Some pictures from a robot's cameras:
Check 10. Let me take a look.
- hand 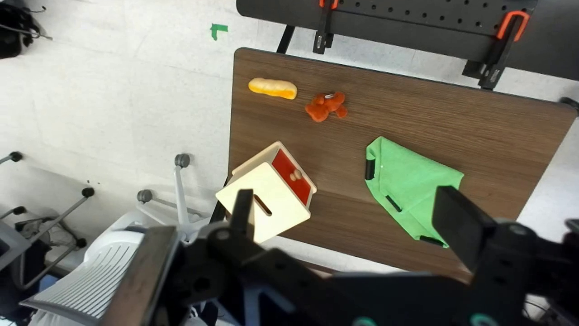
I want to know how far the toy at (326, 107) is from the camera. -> 0.63 metres
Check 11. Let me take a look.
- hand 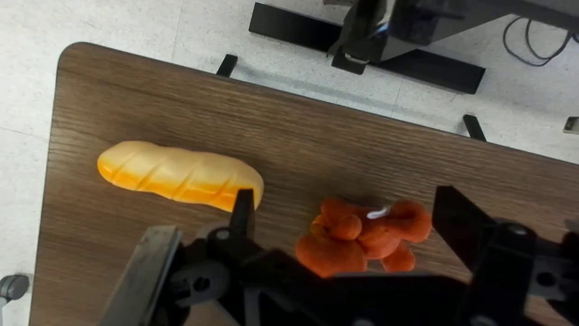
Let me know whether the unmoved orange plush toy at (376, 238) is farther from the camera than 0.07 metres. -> yes
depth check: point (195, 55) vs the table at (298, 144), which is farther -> point (195, 55)
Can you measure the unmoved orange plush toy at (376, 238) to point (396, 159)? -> 0.07 metres
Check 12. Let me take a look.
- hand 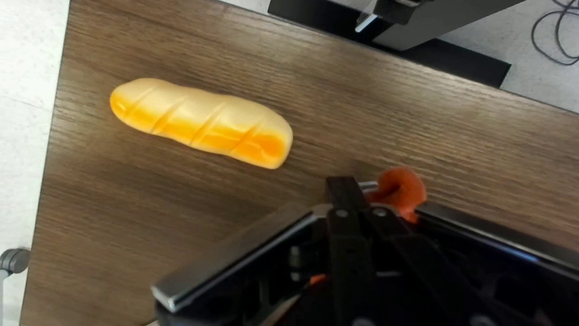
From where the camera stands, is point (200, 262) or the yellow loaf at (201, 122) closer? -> point (200, 262)
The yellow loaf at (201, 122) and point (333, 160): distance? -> 0.08 metres
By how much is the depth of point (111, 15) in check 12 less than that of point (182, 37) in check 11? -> 0.70 metres
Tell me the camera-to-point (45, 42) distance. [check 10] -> 1.66 metres
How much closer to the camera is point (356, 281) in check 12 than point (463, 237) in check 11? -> 0.05 metres
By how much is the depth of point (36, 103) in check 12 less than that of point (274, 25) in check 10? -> 0.39 metres
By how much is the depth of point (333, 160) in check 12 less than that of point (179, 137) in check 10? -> 1.52 metres
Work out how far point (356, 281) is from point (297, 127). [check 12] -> 0.13 metres
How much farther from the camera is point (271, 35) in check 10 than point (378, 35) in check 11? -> 1.18 metres
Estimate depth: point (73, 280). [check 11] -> 0.24 metres
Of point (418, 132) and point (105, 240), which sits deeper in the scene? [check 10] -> point (105, 240)
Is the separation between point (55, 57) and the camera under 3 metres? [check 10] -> yes
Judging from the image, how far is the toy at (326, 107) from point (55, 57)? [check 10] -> 1.70 metres
